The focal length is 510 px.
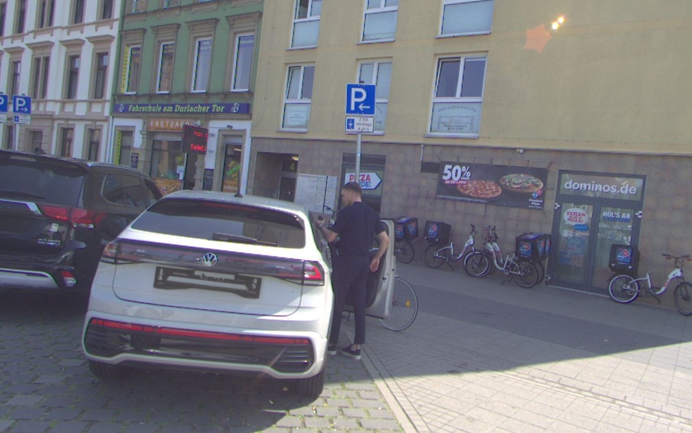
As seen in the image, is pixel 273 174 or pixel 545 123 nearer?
pixel 545 123

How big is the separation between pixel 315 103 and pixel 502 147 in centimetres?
659

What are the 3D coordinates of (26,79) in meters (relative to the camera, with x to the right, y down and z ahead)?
(-17.09, -7.06, 28.90)

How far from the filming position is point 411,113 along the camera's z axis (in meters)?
14.6

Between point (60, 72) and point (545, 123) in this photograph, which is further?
point (60, 72)

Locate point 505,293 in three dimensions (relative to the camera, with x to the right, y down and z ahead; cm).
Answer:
(339, 157, 1055)

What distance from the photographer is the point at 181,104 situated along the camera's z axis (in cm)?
2106

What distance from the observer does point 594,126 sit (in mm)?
11699

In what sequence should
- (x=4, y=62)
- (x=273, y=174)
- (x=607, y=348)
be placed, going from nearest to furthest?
(x=607, y=348), (x=273, y=174), (x=4, y=62)

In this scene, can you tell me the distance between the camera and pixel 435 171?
14.2m

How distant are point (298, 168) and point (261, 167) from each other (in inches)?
77.0

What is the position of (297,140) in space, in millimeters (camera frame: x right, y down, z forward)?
(-1601, -2459, 17312)

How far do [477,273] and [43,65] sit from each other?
26.2 m

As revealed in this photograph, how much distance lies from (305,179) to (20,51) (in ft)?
72.2

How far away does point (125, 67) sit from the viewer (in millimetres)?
23850

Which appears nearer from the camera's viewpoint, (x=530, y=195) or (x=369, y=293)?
(x=369, y=293)

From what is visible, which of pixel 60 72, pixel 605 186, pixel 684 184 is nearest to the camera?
pixel 684 184

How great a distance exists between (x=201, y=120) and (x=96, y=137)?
8440 millimetres

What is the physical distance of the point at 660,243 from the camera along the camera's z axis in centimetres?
1085

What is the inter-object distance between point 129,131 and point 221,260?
2242 centimetres

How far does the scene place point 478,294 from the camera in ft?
33.0

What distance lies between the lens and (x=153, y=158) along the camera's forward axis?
22.7m

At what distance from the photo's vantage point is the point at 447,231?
13611 millimetres
